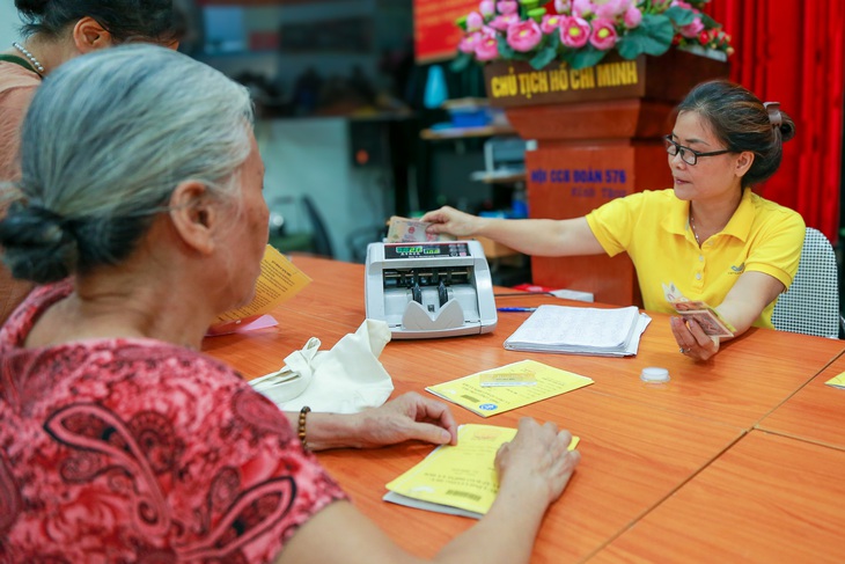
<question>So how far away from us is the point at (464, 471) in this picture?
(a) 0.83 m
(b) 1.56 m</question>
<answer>(b)</answer>
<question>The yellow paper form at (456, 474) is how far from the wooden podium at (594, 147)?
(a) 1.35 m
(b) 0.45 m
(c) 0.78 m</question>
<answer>(a)</answer>
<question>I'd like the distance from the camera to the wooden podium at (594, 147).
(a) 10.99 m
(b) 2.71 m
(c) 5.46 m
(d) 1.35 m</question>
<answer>(b)</answer>
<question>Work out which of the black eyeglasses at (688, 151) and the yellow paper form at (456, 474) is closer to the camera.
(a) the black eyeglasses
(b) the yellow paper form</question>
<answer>(b)</answer>
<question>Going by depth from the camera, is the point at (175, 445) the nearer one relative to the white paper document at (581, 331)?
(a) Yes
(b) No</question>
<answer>(a)</answer>
